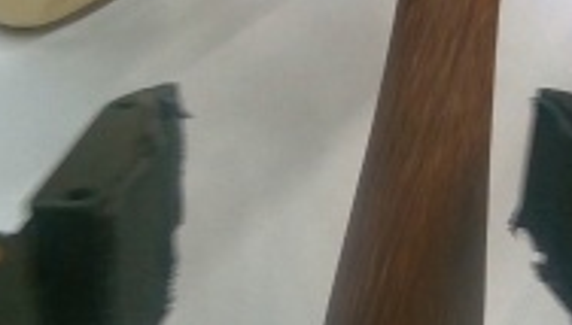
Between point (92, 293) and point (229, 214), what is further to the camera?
point (229, 214)

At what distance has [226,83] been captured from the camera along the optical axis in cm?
23.4

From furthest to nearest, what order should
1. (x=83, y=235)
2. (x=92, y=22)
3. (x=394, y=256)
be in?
(x=92, y=22)
(x=394, y=256)
(x=83, y=235)

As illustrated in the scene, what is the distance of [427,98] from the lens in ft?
0.29

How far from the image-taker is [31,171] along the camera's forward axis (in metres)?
0.20

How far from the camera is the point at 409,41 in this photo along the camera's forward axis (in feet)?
0.29

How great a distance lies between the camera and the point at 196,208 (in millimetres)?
201

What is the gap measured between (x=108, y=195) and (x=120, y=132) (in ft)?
0.06

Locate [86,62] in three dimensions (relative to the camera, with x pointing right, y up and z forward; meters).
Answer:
(-0.071, 0.036, 0.233)

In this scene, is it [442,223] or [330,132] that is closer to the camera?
[442,223]

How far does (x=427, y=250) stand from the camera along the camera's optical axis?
92mm

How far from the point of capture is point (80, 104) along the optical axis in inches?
8.70

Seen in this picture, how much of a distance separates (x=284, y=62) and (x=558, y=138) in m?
0.16

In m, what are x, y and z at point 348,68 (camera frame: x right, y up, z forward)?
(0.023, 0.035, 0.245)

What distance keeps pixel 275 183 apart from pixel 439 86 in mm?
124

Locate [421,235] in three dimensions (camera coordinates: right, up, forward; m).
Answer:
(0.019, -0.010, 0.092)

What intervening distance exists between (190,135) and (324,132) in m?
0.04

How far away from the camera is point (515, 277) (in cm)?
19.8

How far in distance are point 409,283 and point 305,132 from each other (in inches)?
5.28

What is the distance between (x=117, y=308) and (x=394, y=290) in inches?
1.51

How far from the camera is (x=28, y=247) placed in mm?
73

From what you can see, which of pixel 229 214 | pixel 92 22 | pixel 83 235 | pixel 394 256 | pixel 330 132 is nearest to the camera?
pixel 83 235
